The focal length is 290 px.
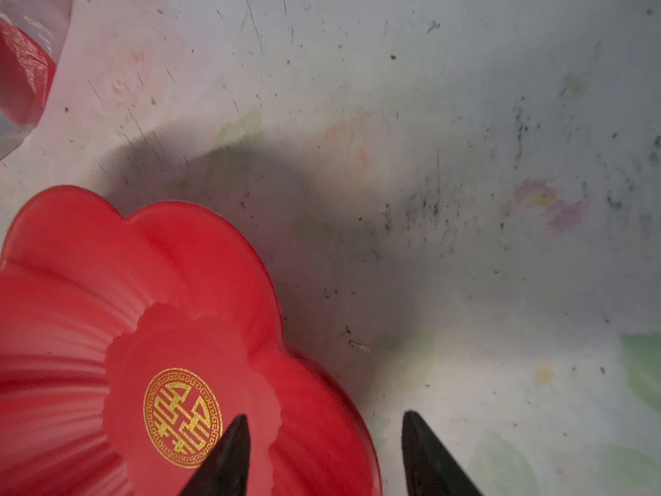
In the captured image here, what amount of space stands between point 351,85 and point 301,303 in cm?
10.8

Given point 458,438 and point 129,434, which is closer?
point 458,438

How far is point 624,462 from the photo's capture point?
0.126 meters

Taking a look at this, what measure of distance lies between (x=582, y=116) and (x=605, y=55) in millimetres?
23

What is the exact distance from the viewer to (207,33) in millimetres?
172

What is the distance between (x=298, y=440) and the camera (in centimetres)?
14.9

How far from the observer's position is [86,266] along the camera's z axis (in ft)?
0.520

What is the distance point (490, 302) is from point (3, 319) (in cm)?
25.3

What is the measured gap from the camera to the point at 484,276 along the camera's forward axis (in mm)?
138

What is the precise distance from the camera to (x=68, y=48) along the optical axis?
20.1 cm

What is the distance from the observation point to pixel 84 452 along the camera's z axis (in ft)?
0.605

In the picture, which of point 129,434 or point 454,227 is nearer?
point 454,227

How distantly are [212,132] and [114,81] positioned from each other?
0.274 feet

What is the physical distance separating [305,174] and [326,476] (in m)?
0.137

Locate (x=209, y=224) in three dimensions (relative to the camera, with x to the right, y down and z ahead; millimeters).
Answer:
(-48, -8, 116)

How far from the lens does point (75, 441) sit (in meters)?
0.184

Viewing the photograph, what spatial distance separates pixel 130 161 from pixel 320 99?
0.130m

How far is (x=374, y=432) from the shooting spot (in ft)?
0.496

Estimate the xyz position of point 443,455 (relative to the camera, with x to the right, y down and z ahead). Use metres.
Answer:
(0.029, 0.049, 0.074)

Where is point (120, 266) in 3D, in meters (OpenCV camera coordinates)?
(-0.116, 0.010, 0.160)
